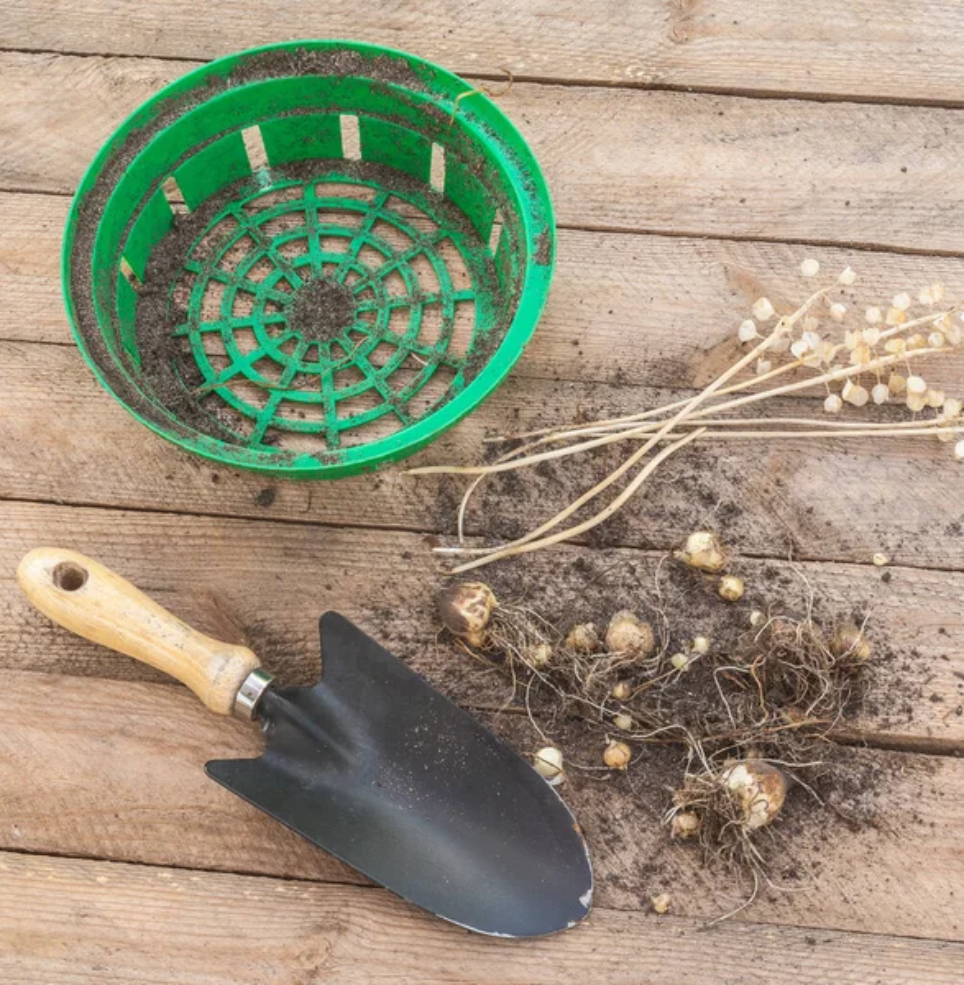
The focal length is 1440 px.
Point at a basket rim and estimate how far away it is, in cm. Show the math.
Position in the image: (490, 370)
Opposite edges: (71, 311), (554, 232)
Size in pixels = sqrt((554 - 71)^2 + (311 - 232)^2) = 489 px
Physical size: about 20.5 cm
Distance from the camera = focal length * physical size / size in pixels = 1440 * 20.5 / 489 = 60.4 cm
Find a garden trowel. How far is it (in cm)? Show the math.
Position in the image: (358, 759)
Opposite edges: (28, 557), (585, 902)
Size in pixels = sqrt((585 - 28)^2 + (902 - 557)^2) = 655 px
Physical size: about 28.2 cm
Distance from the camera = focal length * physical size / size in pixels = 1440 * 28.2 / 655 = 62.0 cm
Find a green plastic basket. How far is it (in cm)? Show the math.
Position in the image: (309, 258)
Opposite edges: (68, 307), (550, 209)
Size in pixels = sqrt((550 - 68)^2 + (307 - 209)^2) = 492 px
Physical size: about 22.8 cm
Distance from the camera = focal length * physical size / size in pixels = 1440 * 22.8 / 492 = 66.7 cm
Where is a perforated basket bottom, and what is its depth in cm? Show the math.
Position in the image: (317, 309)
Opposite edges: (137, 345), (495, 276)
Size in pixels = sqrt((495 - 137)^2 + (345 - 276)^2) = 365 px
Physical size: about 17.1 cm
Distance from the camera = focal length * physical size / size in pixels = 1440 * 17.1 / 365 = 67.5 cm
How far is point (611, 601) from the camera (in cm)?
65.6
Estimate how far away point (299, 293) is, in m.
0.678
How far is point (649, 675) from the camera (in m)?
0.643
